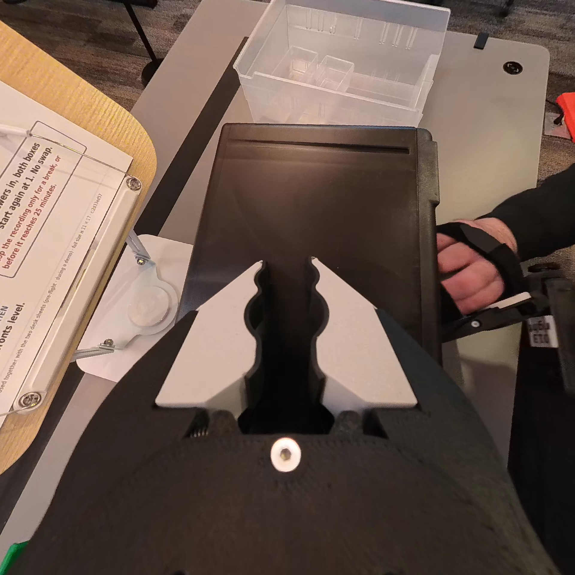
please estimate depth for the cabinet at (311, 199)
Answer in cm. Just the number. 16.6
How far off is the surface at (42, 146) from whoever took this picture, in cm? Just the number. 19.8
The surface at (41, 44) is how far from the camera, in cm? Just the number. 160.0
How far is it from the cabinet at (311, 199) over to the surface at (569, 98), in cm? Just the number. 197.4
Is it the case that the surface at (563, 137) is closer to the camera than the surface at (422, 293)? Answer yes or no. No.
